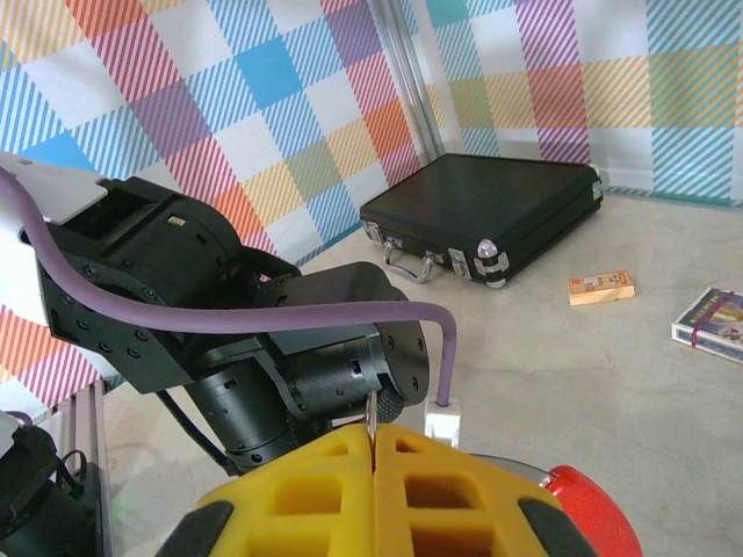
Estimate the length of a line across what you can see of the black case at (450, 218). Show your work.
Physical size ≈ 31.1 cm
Edge pixels: (360, 212), (573, 228)
Size in the image = √((573 − 360)² + (228 − 212)²) = 214 px
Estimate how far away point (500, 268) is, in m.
0.516
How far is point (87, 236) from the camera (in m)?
0.195
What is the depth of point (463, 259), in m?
0.541
